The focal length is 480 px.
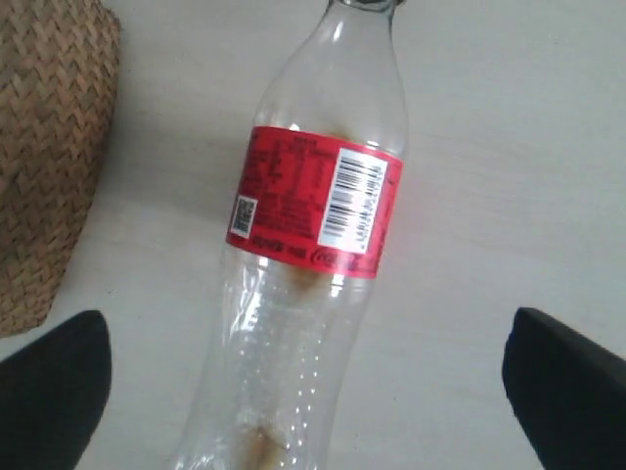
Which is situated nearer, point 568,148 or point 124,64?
point 568,148

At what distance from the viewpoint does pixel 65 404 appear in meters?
0.098

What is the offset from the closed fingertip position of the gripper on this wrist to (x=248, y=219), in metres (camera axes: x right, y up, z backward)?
(-0.022, 0.030, -0.052)

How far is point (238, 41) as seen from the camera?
0.230 meters

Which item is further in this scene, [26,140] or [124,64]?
[124,64]

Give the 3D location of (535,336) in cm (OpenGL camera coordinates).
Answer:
(4.9, -2.6, -10.7)

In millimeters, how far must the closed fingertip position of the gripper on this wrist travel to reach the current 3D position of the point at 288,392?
112

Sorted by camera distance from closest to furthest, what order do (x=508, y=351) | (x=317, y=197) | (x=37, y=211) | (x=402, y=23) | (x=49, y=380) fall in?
(x=49, y=380)
(x=508, y=351)
(x=317, y=197)
(x=37, y=211)
(x=402, y=23)

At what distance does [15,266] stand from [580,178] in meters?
0.232

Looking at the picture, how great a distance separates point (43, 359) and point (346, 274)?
100 mm

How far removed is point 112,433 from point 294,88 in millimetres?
185

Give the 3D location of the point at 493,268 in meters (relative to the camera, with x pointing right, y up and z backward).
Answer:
(0.078, -0.023, -0.209)

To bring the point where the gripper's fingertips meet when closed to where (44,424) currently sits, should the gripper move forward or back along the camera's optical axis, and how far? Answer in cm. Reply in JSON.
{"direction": "back", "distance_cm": 2.8}

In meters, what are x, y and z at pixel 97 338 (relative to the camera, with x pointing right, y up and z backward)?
(-0.049, -0.028, -0.111)

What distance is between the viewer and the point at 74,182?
0.690 ft

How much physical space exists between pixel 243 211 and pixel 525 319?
0.332ft

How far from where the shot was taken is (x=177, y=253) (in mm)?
231

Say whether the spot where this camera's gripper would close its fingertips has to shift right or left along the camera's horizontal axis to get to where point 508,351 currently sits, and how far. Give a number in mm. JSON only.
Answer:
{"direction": "right", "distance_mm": 49}

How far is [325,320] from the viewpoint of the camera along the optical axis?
219 millimetres

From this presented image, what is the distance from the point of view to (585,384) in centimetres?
9.0

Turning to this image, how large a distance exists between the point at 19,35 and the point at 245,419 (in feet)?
0.584

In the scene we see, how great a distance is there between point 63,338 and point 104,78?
0.504 ft

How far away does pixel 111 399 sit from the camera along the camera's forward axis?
23.4 centimetres

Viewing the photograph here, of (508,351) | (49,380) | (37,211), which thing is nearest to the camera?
(49,380)

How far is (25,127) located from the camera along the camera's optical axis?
16.9 centimetres

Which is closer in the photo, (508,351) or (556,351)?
(556,351)

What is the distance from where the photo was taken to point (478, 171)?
8.31 inches
